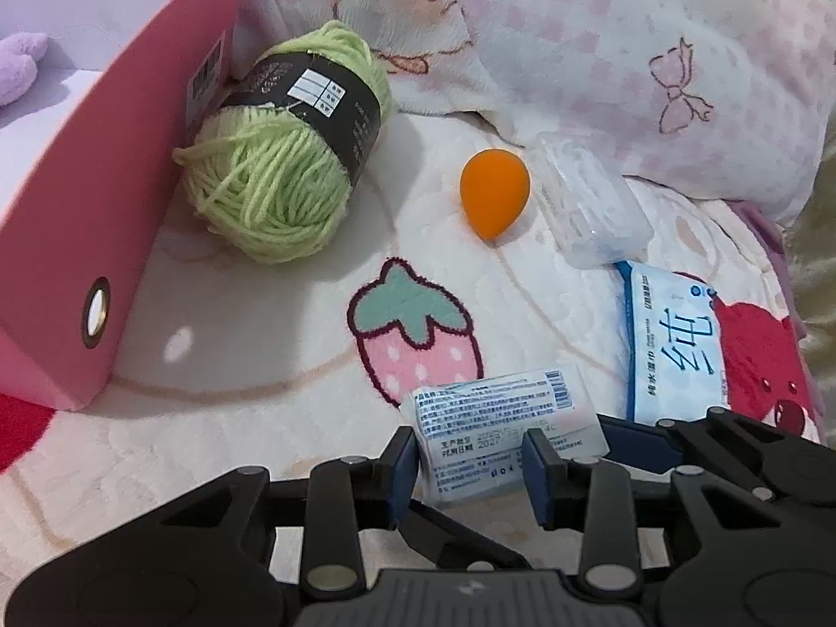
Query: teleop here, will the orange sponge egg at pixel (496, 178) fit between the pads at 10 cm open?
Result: yes
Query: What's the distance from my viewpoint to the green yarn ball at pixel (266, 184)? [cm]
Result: 13.9
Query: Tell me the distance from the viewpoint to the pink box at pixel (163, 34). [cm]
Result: 10.1
